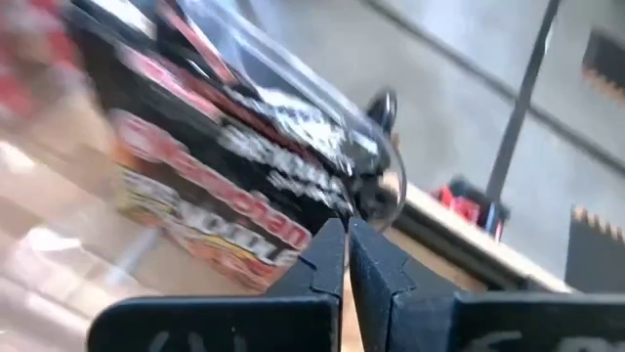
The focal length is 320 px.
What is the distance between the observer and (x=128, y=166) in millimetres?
154

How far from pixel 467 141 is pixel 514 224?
0.411 meters

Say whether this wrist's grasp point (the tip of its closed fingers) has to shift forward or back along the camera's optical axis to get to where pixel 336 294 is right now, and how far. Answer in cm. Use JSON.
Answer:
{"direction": "back", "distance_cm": 5.1}

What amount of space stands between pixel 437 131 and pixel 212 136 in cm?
141.8

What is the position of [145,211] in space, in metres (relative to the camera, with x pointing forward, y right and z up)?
(0.189, -0.104, -0.022)

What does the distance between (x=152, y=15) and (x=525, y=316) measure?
0.504 feet

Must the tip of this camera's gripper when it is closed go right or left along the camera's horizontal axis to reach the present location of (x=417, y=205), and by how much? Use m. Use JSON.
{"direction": "right", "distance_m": 0.070}

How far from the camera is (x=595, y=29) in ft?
6.707

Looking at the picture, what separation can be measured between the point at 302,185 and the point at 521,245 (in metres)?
1.505

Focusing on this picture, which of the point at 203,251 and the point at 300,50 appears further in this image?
the point at 300,50

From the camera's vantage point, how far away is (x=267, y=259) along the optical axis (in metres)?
0.164

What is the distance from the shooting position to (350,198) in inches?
5.41

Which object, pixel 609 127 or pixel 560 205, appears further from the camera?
pixel 609 127

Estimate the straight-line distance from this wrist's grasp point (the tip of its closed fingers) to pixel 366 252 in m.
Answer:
0.032

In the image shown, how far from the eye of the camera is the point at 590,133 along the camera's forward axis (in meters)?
1.700

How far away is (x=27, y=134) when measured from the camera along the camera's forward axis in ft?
0.706

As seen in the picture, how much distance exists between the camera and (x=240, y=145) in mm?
131

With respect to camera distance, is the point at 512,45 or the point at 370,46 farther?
the point at 512,45

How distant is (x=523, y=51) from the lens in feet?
5.822

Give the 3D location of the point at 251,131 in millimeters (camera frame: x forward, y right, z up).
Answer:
(131, -28, 18)

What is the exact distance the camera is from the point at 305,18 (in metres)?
1.428

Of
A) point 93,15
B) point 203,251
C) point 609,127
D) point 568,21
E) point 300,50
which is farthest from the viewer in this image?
point 568,21

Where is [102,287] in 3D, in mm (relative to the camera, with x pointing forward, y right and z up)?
(197, -136, -71)

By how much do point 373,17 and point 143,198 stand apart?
1.624 meters

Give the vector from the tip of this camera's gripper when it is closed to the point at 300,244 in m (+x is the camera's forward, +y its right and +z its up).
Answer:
(0.036, -0.019, -0.013)

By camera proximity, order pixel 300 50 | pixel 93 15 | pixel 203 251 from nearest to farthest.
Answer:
pixel 93 15 → pixel 203 251 → pixel 300 50

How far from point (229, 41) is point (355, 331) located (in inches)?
7.97
